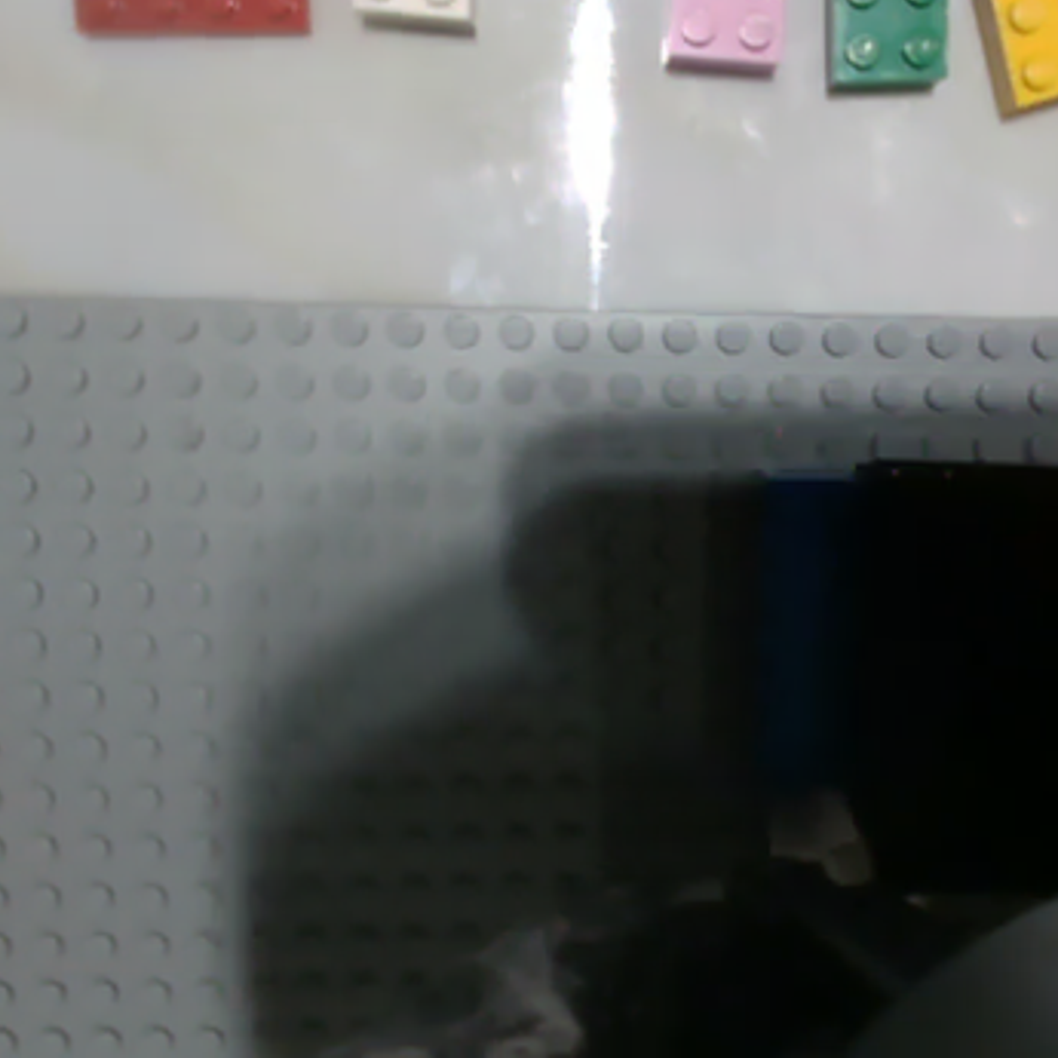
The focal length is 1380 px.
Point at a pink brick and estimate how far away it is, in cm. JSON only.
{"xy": [740, 19], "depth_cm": 19.4}
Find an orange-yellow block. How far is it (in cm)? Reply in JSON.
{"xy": [1041, 56], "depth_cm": 19.6}
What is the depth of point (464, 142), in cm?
20.1
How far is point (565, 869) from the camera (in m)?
0.217
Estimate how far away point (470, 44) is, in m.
0.199
